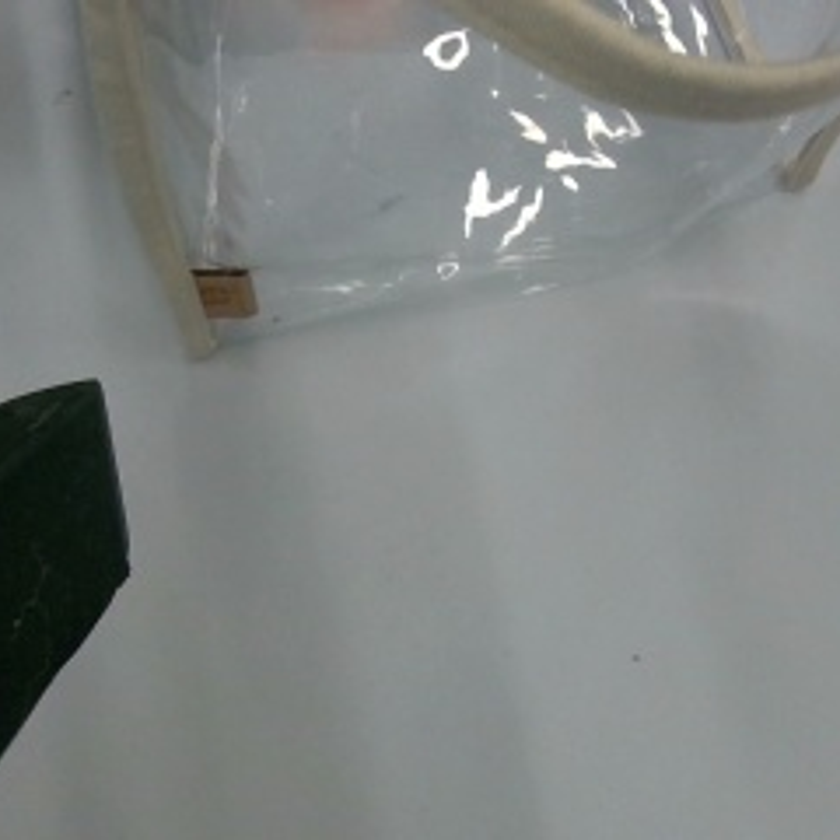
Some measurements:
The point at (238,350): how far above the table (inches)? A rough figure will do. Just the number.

0

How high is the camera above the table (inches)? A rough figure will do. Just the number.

11

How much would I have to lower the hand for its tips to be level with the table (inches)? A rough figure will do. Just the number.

7

